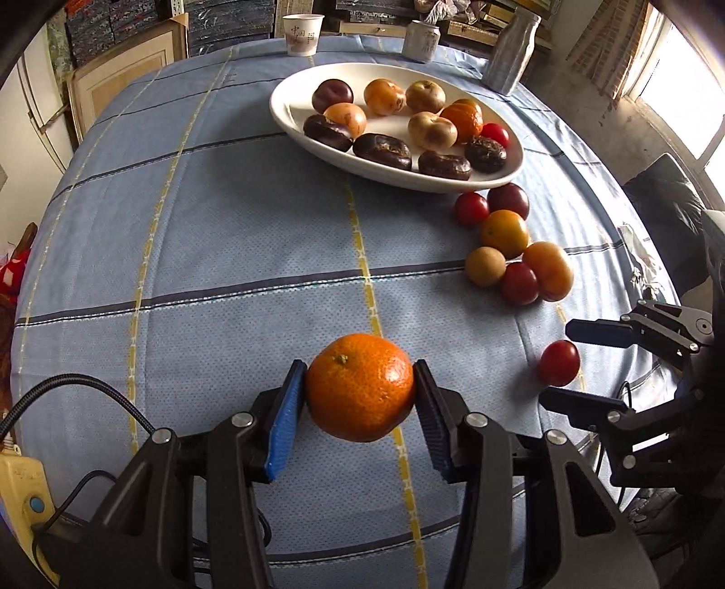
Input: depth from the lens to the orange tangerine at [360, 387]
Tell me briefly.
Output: Depth: 0.098 metres.
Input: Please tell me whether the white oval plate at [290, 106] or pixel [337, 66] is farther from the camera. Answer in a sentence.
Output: Pixel [337, 66] is farther.
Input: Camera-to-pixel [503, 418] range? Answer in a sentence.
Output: The camera is 0.145 metres from pixel [503, 418].
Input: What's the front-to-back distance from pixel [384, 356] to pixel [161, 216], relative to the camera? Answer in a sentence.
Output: That's about 0.069 metres.
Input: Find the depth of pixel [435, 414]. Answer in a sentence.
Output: Its depth is about 0.083 metres.
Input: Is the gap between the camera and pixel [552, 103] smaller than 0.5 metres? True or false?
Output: false
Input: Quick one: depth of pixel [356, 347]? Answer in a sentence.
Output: It's 0.108 metres away.
